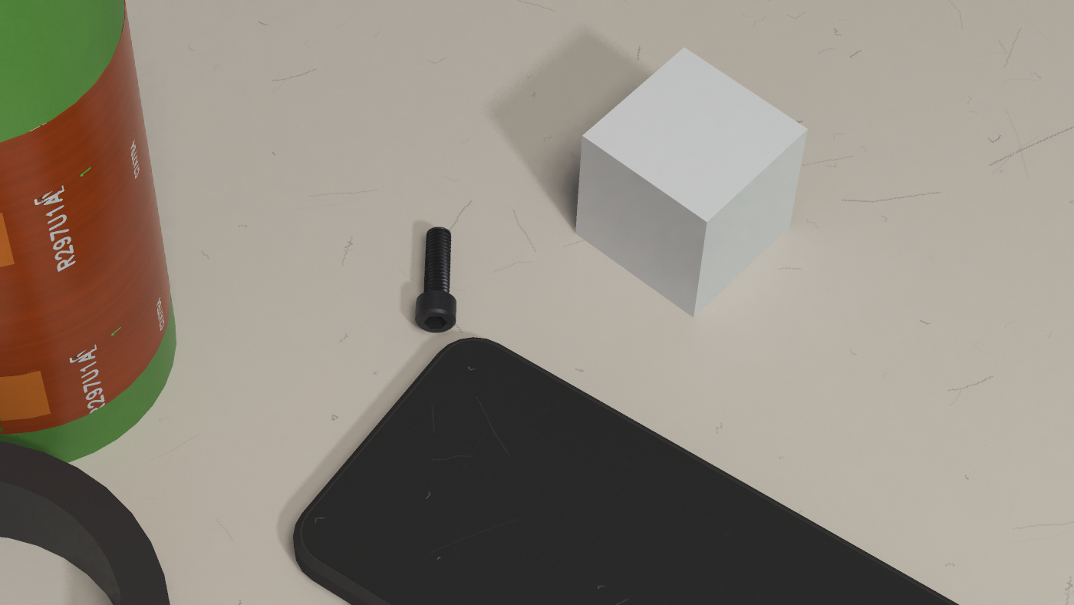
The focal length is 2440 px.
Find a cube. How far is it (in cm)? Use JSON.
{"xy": [688, 180], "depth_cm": 54.0}
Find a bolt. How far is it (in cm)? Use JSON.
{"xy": [436, 285], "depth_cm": 55.7}
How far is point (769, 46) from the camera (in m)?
0.613
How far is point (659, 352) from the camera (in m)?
0.557
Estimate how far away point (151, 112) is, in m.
0.594
